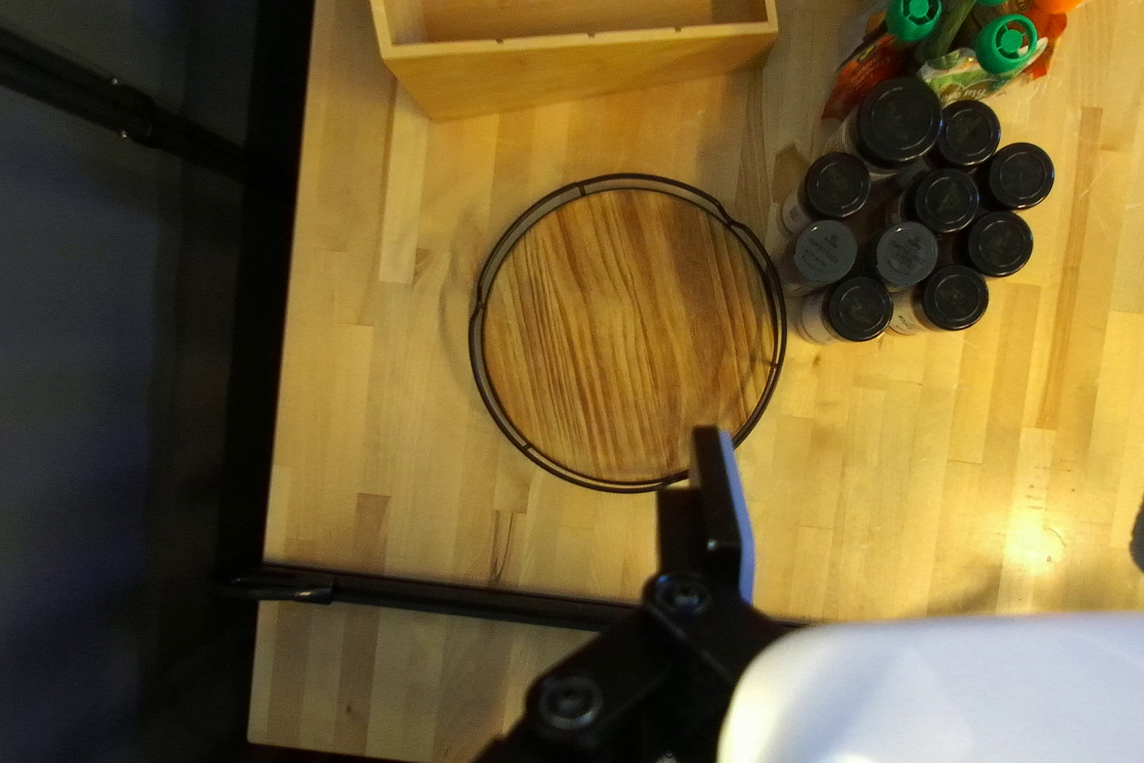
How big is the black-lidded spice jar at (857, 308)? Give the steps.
Real span ≈ 7.1 cm
Endpoints: (797, 313), (893, 306)
Apparent span = √((893 - 797)² + (313 - 306)²) = 96 px
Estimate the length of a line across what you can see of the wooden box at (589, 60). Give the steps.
Real span ≈ 27.2 cm
Endpoints: (384, 60), (756, 60)
Apparent span = 756 - 384 = 372 px
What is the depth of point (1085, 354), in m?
0.606
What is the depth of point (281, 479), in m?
0.623
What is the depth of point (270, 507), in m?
0.625
